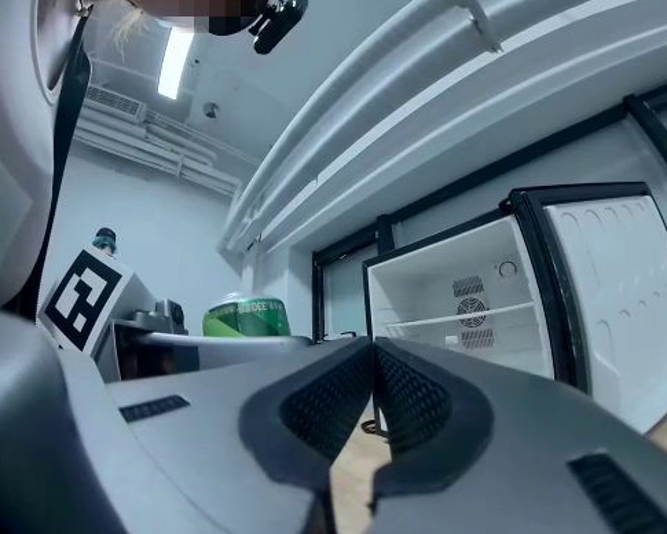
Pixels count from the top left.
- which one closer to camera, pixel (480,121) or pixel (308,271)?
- pixel (480,121)
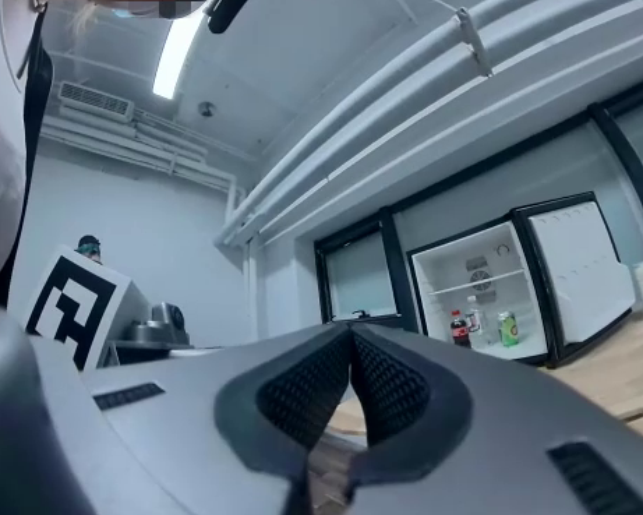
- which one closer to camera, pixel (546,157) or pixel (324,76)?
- pixel (546,157)
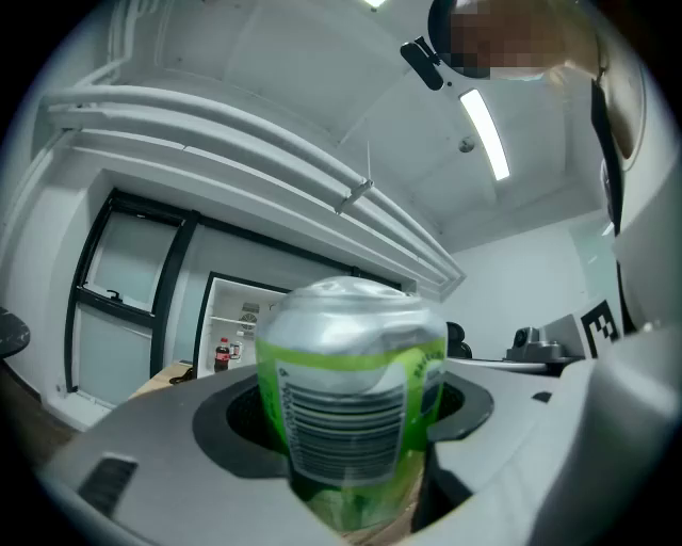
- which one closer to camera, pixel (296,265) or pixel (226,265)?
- pixel (226,265)
